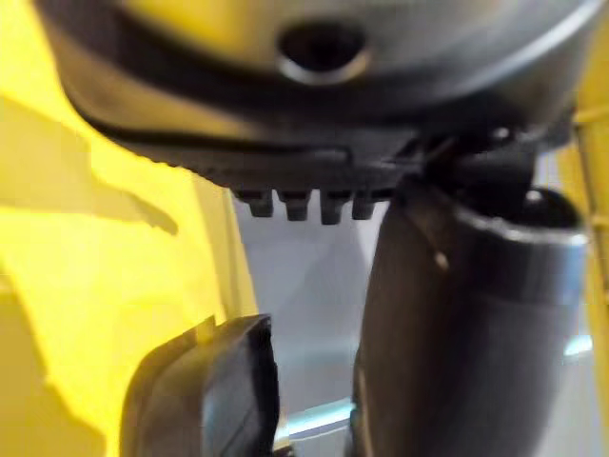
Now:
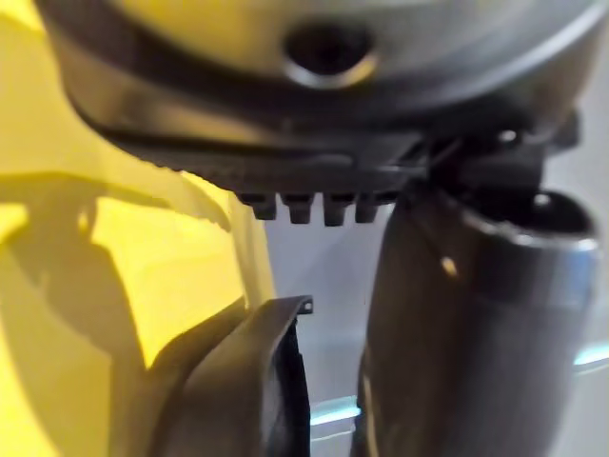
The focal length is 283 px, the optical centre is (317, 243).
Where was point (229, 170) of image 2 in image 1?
on the gripper
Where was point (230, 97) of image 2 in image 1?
on the gripper
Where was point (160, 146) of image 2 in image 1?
on the gripper
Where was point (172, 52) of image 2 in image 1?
on the gripper
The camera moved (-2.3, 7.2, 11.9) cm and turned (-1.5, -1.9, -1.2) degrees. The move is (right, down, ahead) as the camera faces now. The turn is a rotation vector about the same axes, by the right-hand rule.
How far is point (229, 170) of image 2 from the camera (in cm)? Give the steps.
In image 1: it moves with the camera, so can't triangulate
Depth ~ 6.6 cm
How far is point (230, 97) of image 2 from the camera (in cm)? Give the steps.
In image 1: it moves with the camera, so can't triangulate
Depth ~ 4.7 cm
